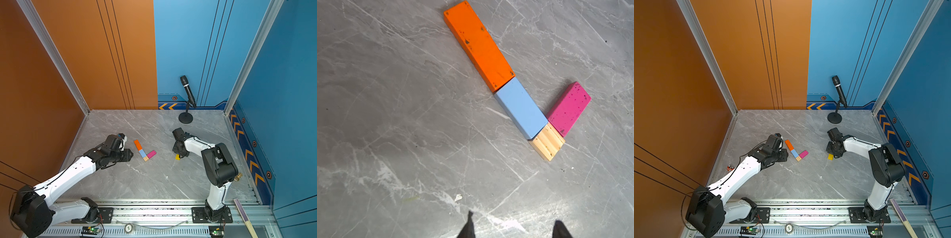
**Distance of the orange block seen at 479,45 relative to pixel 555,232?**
17.5cm

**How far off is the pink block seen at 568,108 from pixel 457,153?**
13.3cm

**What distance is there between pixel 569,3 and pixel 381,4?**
21.8cm

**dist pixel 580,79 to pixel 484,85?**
12.5cm

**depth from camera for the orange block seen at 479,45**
20.7cm

